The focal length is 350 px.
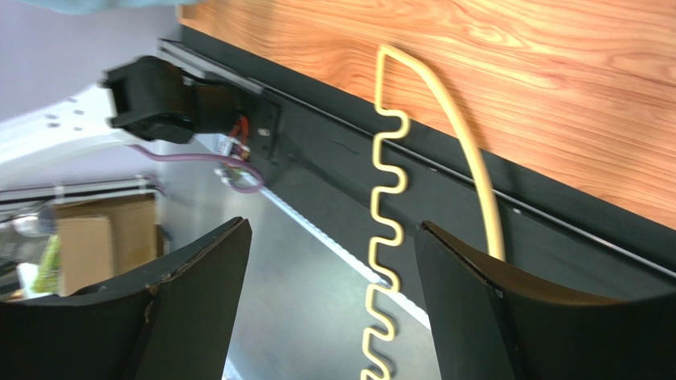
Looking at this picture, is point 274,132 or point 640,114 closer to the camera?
point 640,114

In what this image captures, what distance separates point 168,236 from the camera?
29.16 inches

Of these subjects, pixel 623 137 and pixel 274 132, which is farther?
pixel 274 132

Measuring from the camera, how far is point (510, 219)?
0.24 meters

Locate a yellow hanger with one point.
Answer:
(375,204)

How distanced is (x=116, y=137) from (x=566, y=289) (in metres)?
0.43

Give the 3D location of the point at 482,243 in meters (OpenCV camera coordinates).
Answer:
(0.107, 0.040, 0.261)

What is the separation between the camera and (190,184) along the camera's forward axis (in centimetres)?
62.7

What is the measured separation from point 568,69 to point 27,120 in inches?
19.48

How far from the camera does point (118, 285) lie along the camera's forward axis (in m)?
0.08

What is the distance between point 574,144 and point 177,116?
0.37 m

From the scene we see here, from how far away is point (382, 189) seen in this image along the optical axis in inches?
12.40

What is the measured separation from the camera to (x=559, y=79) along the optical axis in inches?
8.50

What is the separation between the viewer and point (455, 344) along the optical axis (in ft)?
0.33

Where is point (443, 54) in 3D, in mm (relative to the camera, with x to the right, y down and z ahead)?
(81, -104, 267)

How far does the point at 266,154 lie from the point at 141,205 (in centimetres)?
45.9

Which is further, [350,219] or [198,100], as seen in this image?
[198,100]

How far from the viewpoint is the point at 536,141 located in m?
0.23
